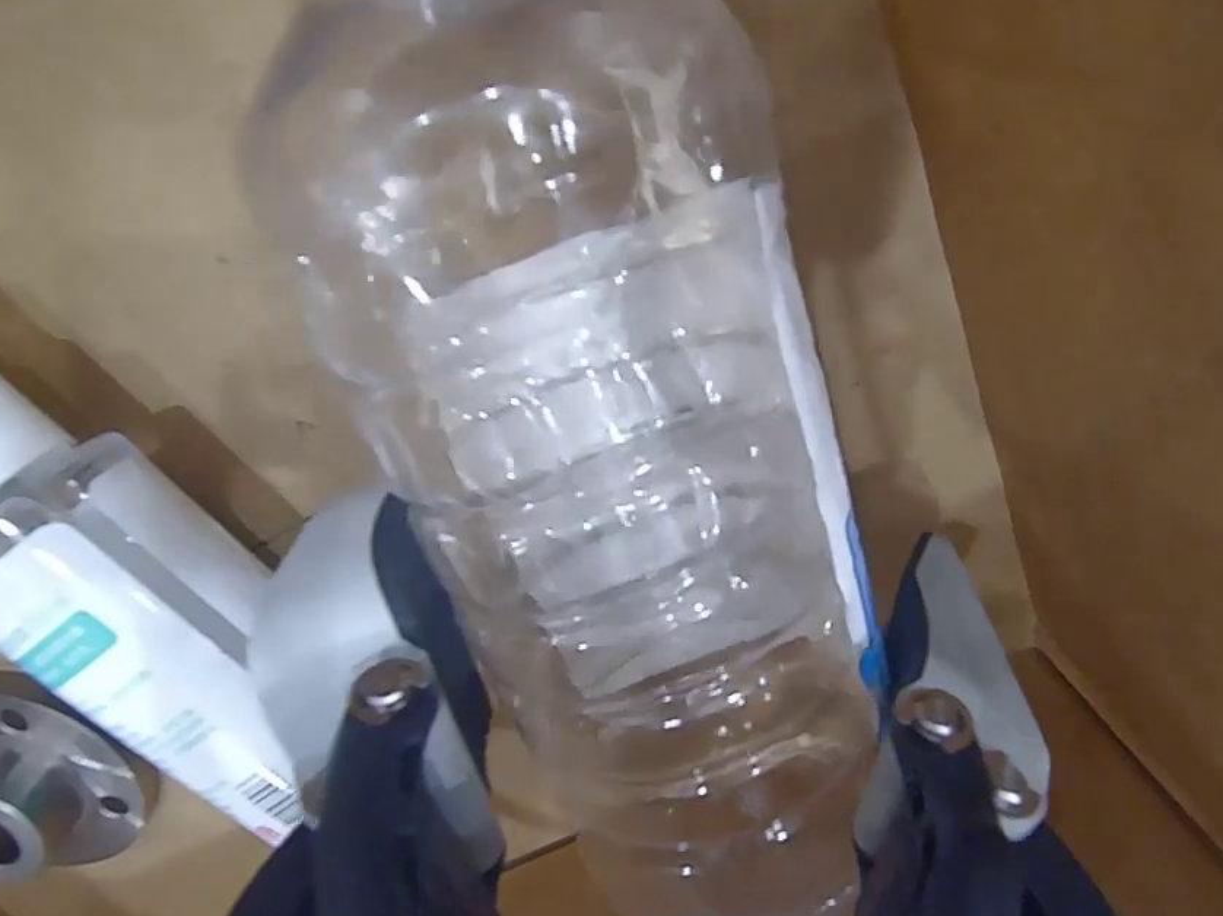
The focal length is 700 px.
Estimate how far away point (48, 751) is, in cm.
15.1
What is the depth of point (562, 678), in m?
0.105
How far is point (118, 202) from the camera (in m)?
0.117
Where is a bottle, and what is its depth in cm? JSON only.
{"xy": [508, 161], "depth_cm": 8.2}
